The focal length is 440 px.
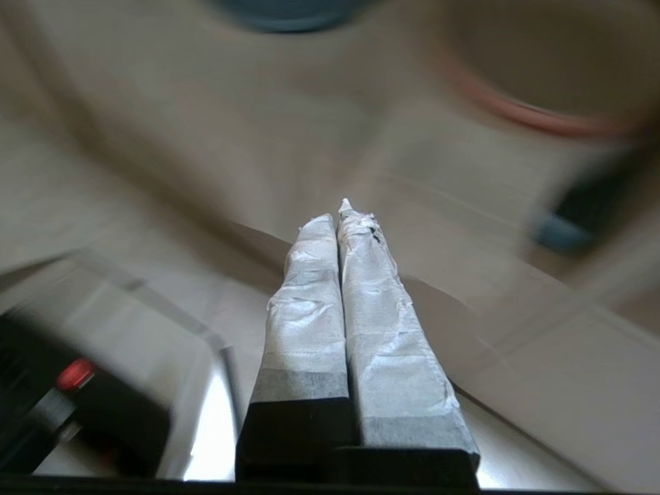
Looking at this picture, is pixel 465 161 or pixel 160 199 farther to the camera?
pixel 160 199

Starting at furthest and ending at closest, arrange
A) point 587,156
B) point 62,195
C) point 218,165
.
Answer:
point 62,195 → point 218,165 → point 587,156

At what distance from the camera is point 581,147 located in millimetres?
340

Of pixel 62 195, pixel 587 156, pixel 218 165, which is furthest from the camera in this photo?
pixel 62 195

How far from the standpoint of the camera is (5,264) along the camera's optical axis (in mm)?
811

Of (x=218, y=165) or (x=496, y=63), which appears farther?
(x=218, y=165)

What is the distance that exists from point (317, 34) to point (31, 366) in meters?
0.502

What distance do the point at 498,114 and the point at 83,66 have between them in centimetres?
50.9

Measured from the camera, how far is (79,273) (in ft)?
1.829

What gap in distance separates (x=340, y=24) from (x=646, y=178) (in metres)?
0.288

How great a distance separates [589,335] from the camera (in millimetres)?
417

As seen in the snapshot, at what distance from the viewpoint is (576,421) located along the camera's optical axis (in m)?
0.569

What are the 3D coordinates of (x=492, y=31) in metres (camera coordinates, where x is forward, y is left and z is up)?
(0.379, -0.137, 0.182)

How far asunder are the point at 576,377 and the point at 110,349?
0.540 meters

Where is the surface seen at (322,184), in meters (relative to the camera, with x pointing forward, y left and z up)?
(0.435, 0.008, 0.062)

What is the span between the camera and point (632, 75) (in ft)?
1.146

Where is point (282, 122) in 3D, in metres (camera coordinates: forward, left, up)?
(0.423, 0.046, 0.121)

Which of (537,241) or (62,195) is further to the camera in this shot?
(62,195)

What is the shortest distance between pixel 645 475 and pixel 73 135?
3.489 ft

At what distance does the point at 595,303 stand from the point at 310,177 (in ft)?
0.897

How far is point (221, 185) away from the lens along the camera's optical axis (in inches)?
21.36

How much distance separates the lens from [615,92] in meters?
0.343

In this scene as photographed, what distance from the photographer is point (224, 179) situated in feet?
1.739
